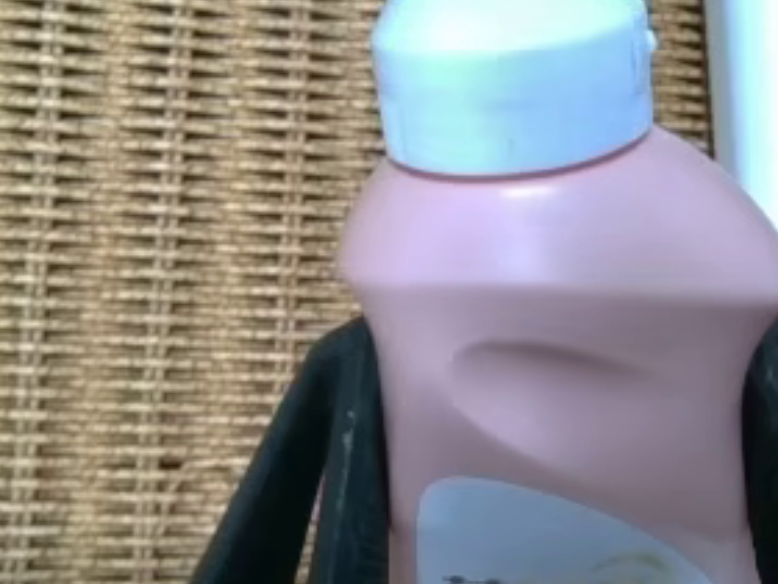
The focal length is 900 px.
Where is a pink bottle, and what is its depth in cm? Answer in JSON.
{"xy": [568, 265], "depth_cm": 9.0}
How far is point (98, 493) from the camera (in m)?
0.210
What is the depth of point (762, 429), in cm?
10.0
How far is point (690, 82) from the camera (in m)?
0.256
